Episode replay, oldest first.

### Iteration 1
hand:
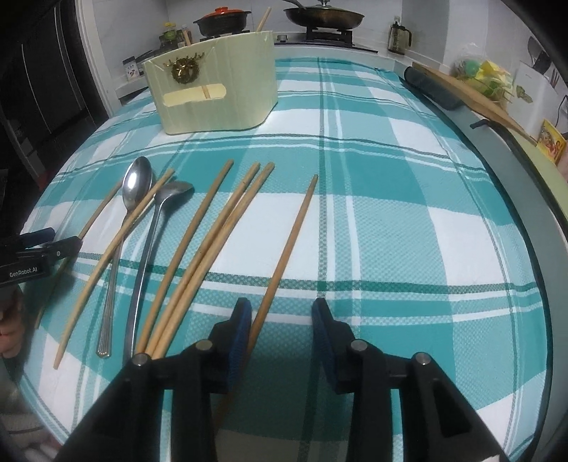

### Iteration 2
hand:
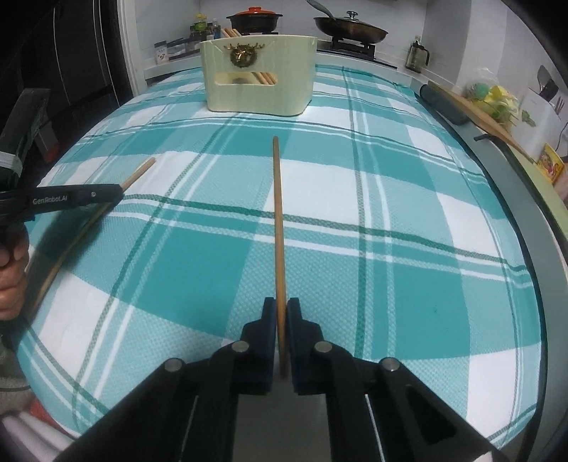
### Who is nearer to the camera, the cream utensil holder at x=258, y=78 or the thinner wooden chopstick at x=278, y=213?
thinner wooden chopstick

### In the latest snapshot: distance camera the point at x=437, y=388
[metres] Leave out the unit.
0.090

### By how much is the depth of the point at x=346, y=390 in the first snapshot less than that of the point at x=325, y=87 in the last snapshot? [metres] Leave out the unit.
0.311

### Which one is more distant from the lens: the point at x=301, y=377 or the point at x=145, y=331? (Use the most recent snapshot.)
point at x=145, y=331

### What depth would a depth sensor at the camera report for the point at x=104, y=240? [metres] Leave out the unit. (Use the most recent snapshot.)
0.149

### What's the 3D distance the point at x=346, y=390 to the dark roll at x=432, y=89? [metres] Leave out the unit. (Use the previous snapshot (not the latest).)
0.513

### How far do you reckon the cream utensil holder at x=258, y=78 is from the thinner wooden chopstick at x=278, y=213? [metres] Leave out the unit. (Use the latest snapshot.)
0.220

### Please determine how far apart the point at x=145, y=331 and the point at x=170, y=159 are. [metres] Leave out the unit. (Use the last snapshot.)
0.188

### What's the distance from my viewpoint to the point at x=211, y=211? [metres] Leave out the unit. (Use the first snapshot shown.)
0.170

